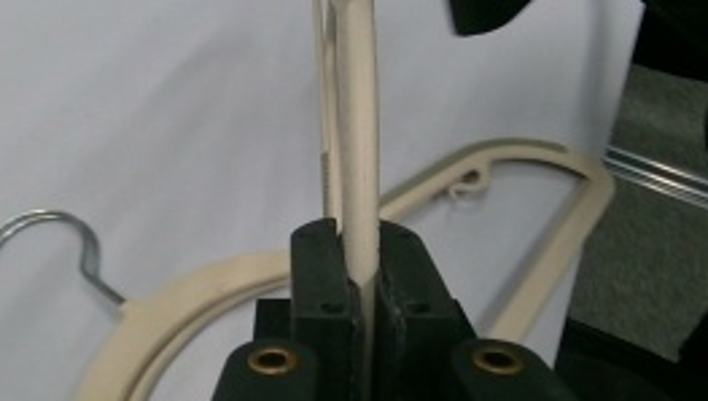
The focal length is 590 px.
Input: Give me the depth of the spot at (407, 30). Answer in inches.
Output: Approx. 15.2 in
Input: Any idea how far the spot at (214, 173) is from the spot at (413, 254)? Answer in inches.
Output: Approx. 8.1 in
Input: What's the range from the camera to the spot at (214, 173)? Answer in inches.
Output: Approx. 11.3 in
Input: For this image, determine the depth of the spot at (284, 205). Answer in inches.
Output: Approx. 11.0 in
